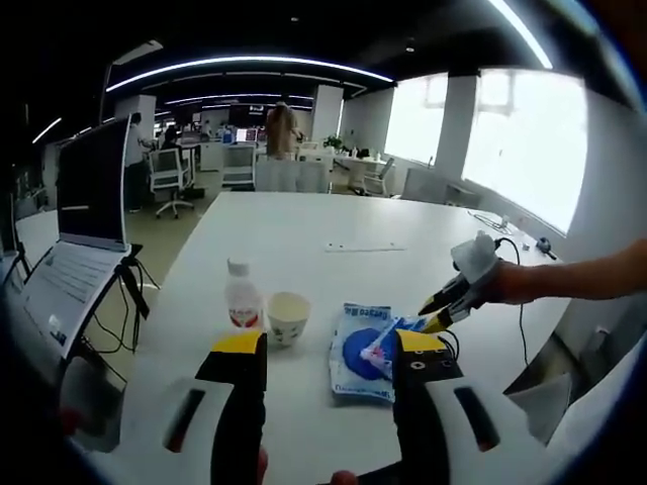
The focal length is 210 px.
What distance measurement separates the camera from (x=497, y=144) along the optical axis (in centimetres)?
198.0

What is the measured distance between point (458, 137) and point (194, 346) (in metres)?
3.616

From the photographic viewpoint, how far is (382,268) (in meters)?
0.611

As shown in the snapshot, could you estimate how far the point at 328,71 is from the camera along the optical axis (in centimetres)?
429.8

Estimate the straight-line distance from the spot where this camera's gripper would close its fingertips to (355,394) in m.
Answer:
0.220

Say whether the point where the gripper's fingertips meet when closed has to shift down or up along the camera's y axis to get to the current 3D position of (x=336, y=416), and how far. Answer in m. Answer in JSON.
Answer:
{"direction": "down", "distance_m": 0.208}

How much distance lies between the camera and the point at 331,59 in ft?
11.139

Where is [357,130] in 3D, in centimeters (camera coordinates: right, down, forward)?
(84.6, -338.7, 589.7)

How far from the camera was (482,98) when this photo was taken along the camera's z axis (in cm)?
197.2

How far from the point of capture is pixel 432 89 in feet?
9.664

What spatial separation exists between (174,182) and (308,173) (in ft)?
7.104

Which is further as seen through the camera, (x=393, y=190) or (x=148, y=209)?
(x=393, y=190)

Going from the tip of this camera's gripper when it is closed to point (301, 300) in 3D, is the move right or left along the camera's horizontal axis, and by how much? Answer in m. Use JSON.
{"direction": "left", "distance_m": 0.045}

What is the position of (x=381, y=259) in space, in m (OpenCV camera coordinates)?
(0.163, 0.056, 0.655)

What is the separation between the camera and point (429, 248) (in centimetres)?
77.9

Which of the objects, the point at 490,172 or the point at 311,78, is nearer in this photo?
the point at 490,172

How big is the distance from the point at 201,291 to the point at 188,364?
0.194 m

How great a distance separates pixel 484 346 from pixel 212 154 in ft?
20.087

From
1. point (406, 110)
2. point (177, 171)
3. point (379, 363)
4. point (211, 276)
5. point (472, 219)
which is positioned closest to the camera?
point (379, 363)

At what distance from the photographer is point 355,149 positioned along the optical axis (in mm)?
3615

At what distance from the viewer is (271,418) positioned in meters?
0.219

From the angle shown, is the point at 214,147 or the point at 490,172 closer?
the point at 490,172

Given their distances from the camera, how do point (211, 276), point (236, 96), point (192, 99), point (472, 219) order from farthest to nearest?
point (236, 96) → point (192, 99) → point (472, 219) → point (211, 276)

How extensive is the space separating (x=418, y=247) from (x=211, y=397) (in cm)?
81.5

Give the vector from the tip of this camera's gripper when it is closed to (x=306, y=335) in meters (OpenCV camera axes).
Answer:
(-0.040, 0.127, 0.247)

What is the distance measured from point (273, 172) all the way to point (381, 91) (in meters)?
5.081

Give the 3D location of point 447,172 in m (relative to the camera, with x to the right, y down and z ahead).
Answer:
(1.860, -1.093, 2.889)
